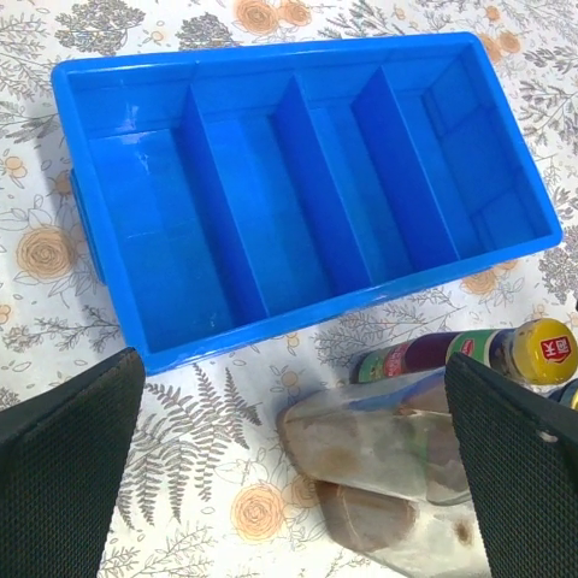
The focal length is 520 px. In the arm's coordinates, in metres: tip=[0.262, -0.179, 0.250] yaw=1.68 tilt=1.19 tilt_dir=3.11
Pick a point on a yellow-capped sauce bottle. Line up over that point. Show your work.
Yellow-capped sauce bottle: pixel (529, 352)
Going straight down, the gripper lands at: (187, 412)
Error right in the image: about 0.136 m
Error up in the image: about 0.019 m
Image right, in the arm's axes = (cos(yaw), sin(yaw)) = (cos(1.68), sin(1.68)) = (-0.109, 0.994)
Image up, in the arm's axes = (-sin(yaw), cos(yaw)) = (-0.994, -0.109)
Move = error right * image right + error up * image up = 0.136 * (-0.109, 0.994) + 0.019 * (-0.994, -0.109) = (-0.034, 0.133) m
Target = tip + move = (0.262, -0.179) + (-0.034, 0.133) = (0.228, -0.046) m
Distance to move = sqrt((-0.034)^2 + 0.133^2) = 0.137 m
Lined up to begin with (within 0.02 m)? 0.137 >= 0.02, so no
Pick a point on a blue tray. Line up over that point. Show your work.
Blue tray: pixel (306, 180)
Going straight down, the gripper lands at: (187, 412)
Error right in the image: about 0.080 m
Error up in the image: about 0.185 m
Image right, in the arm's axes = (cos(yaw), sin(yaw)) = (cos(1.68), sin(1.68)) = (-0.109, 0.994)
Image up, in the arm's axes = (-sin(yaw), cos(yaw)) = (-0.994, -0.109)
Move = error right * image right + error up * image up = 0.080 * (-0.109, 0.994) + 0.185 * (-0.994, -0.109) = (-0.193, 0.059) m
Target = tip + move = (0.262, -0.179) + (-0.193, 0.059) = (0.069, -0.120) m
Distance to move = sqrt((-0.193)^2 + 0.059^2) = 0.202 m
Lined up to begin with (within 0.02 m)? 0.202 >= 0.02, so no
